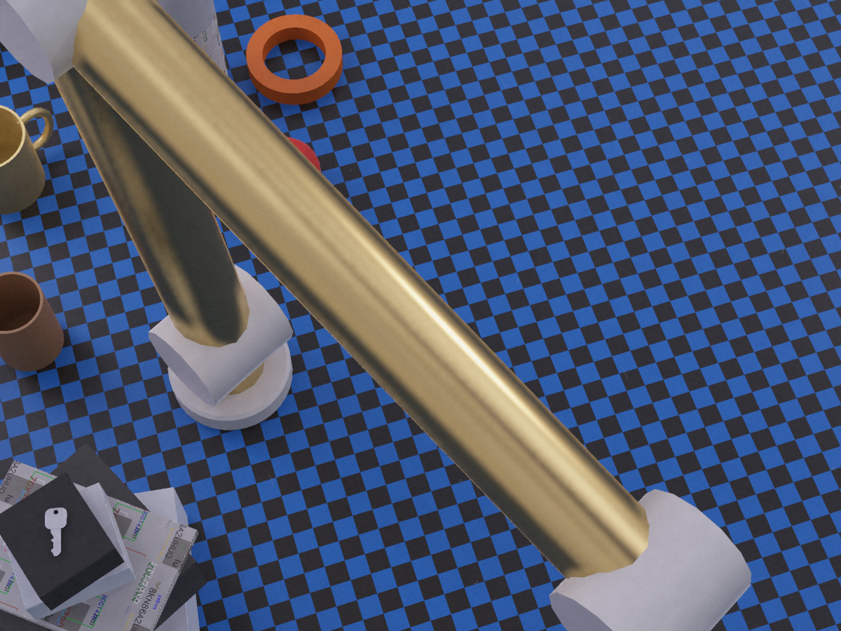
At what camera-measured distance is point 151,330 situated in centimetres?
142.4

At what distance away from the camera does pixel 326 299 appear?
1001mm

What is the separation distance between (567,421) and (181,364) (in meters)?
0.415

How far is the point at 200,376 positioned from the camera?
4.564 feet

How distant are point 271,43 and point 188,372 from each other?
494 mm

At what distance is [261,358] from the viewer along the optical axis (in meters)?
1.437

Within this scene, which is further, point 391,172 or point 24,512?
point 391,172

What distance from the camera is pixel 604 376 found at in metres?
1.547

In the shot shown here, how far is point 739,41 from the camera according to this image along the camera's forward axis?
1.739 meters

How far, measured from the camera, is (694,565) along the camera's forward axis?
0.991 meters

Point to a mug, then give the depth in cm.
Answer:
(24, 163), 157.6 cm

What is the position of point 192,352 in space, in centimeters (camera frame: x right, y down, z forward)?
(-22.3, 3.6, 138.9)

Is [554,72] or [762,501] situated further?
[554,72]

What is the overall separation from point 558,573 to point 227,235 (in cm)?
53.3

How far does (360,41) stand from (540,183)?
0.292 meters

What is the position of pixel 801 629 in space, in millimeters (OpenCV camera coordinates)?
(383, 316, 1430)

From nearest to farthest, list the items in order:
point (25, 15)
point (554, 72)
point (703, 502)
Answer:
point (25, 15)
point (703, 502)
point (554, 72)

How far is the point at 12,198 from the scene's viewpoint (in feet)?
5.256
